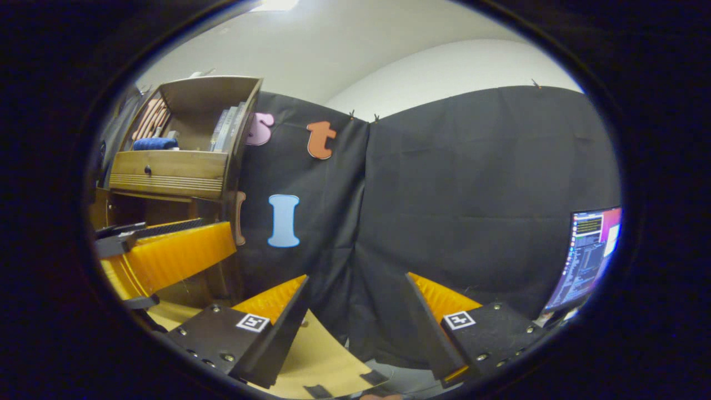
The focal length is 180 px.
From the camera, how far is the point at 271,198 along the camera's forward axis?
836 mm

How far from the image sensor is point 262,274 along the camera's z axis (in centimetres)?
77.9

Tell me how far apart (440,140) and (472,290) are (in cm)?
79.8

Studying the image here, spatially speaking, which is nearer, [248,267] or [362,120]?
[248,267]

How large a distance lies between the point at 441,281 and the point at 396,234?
354mm

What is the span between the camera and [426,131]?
2.717 ft

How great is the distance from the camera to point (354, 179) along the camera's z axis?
42.50 inches

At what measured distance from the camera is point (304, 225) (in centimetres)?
92.2

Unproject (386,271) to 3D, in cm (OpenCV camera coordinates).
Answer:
(16.5, 41.1, 88.3)

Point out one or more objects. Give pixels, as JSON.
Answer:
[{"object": "screen", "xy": [589, 255]}, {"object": "cabinet", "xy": [172, 166]}]

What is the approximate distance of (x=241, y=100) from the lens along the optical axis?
1.775 ft

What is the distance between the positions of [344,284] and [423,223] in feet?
2.312

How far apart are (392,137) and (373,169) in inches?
10.24

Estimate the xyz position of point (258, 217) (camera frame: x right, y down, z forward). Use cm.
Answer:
(-49.0, 7.5, 79.9)

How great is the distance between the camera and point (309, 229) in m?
0.930

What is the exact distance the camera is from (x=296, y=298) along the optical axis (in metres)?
0.107

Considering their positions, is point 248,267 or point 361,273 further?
point 361,273
